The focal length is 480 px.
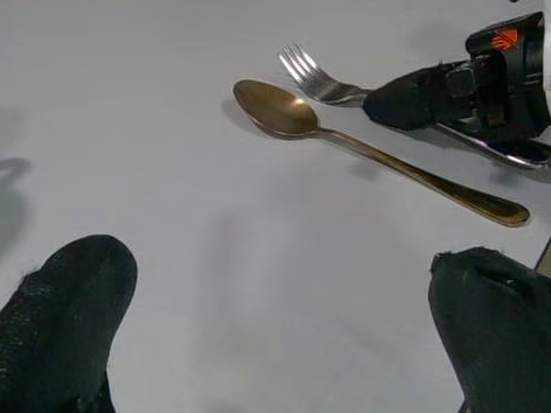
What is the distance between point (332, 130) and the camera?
0.29 meters

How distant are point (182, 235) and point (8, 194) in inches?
4.40

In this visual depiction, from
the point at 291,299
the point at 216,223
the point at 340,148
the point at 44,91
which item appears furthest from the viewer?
the point at 44,91

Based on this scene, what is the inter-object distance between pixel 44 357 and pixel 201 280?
0.16 meters

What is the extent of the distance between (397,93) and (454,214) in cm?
8.5

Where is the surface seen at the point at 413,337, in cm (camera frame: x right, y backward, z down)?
(5.7, -19.8, 5.4)

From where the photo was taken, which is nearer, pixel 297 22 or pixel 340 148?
pixel 340 148

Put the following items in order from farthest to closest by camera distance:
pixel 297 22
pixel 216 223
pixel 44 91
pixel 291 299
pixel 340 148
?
pixel 297 22, pixel 44 91, pixel 340 148, pixel 216 223, pixel 291 299

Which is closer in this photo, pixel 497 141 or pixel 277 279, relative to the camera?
pixel 277 279

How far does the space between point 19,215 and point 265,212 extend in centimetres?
13.5

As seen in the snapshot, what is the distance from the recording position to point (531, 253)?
0.750 feet

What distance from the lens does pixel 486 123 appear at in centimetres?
26.0

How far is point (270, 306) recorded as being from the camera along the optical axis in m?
0.21

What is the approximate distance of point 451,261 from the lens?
95mm

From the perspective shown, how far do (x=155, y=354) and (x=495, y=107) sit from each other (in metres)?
0.20

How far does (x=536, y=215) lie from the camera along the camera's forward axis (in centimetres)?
24.5

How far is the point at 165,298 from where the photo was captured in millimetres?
212

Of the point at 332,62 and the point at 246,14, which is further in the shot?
the point at 246,14

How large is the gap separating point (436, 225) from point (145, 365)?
15.3 cm

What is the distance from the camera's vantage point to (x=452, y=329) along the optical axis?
9.4cm

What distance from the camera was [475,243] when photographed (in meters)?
0.23

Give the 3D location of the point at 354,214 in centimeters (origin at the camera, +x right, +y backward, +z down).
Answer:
(4.0, -24.9, 0.4)

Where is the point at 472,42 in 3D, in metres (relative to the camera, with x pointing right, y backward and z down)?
(0.097, -0.245, -0.081)
